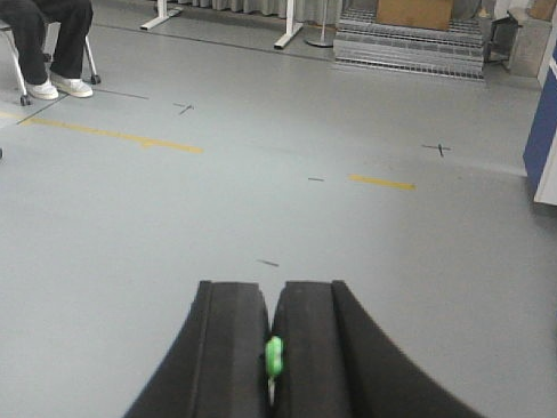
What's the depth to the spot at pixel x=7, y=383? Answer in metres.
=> That's 1.426 m.
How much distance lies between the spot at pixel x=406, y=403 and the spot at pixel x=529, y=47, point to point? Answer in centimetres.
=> My estimate is 401.8 cm.
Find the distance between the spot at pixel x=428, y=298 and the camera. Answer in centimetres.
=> 177.5 cm or so.
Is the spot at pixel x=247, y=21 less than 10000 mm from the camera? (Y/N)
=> Y.
